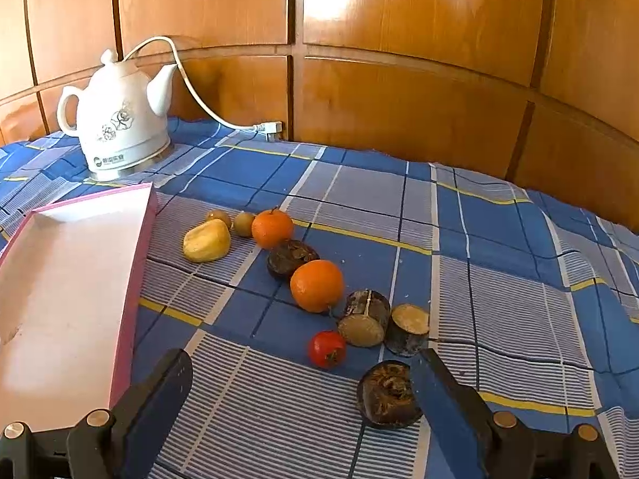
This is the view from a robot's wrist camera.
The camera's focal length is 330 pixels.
Camera's view: is rightward or leftward the way to push the small red fruit @ column 326, row 348 so it ends up touching the white flowered electric kettle?
Answer: leftward
Which way do you tap the small red fruit @ column 326, row 348, right or left in this view, to open the gap between it and the white flowered electric kettle?
Answer: right
